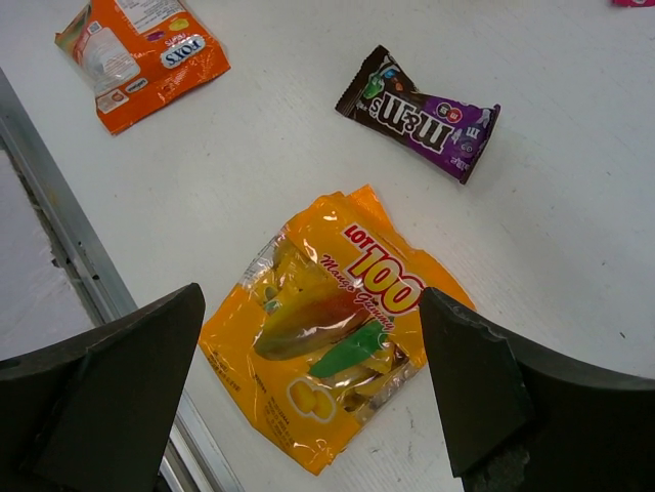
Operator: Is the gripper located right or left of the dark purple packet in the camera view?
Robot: left
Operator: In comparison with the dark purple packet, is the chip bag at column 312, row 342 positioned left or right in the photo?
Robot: left
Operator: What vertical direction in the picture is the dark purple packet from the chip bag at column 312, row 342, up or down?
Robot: up
